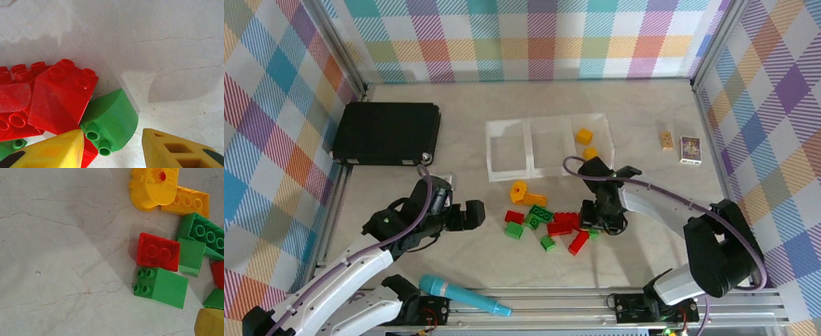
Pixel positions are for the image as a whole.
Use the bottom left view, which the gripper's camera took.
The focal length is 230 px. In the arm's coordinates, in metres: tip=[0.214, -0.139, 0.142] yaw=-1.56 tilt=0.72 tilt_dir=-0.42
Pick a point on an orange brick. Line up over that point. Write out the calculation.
Orange brick: at (187, 201)
Going straight down, the gripper lands at: (35, 298)
Offset right in the image: about 0.175 m
Offset up in the image: about 0.108 m
Image right, in the arm's axes = (cos(yaw), sin(yaw)) = (cos(-1.56), sin(-1.56)) = (0.011, -1.000)
Image up, in the arm's axes = (-sin(yaw), cos(yaw)) = (1.000, 0.011)
Move = offset right * image right + offset up * image up = 0.175 * (0.011, -1.000) + 0.108 * (1.000, 0.011) = (0.110, -0.174) m
Target = tip + move = (0.214, -0.139) + (0.110, -0.174) = (0.324, -0.313) m
Distance to move = sqrt(0.110^2 + (-0.174)^2) = 0.206 m
Lined up before the move (within 0.02 m)? 0.206 >= 0.02, so no
